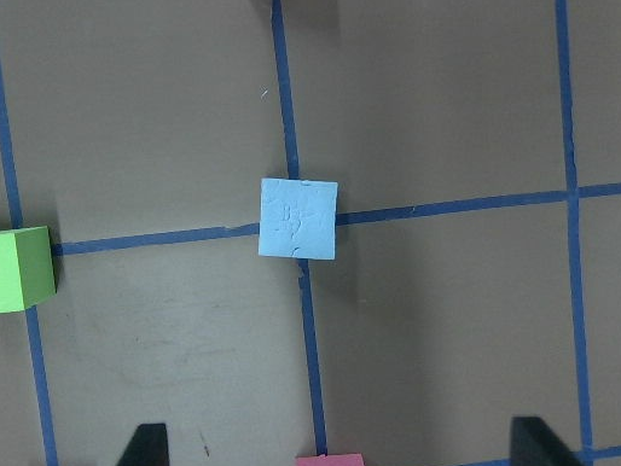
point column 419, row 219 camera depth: 503mm
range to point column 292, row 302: 509mm
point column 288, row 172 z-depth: 495mm
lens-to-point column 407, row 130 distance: 493mm
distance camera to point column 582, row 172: 500mm
